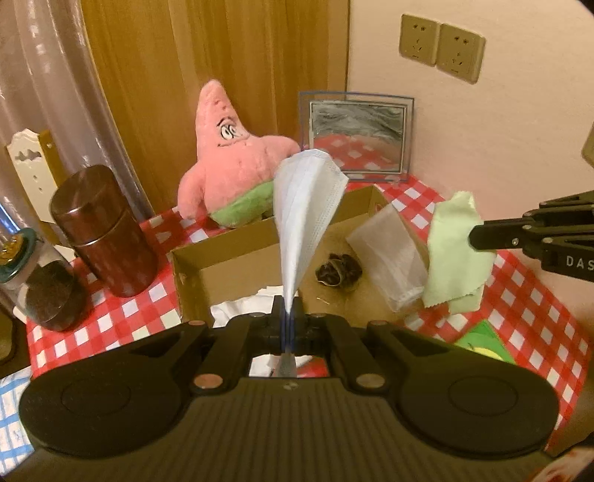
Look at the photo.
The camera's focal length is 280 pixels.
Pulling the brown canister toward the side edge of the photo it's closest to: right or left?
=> Left.
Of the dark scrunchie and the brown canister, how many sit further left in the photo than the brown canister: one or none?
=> None.
